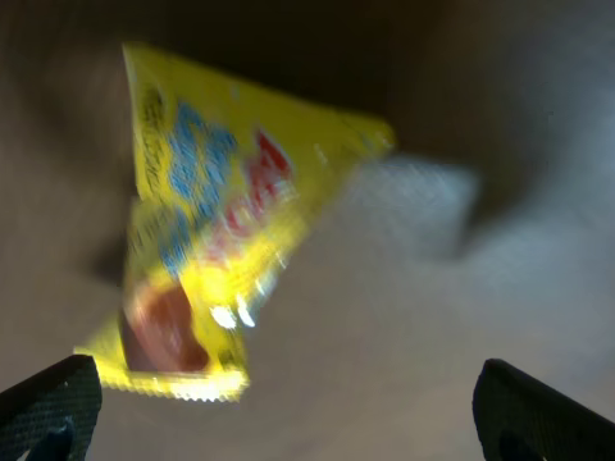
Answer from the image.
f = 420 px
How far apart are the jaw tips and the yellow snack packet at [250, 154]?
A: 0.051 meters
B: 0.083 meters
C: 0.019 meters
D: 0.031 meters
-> A
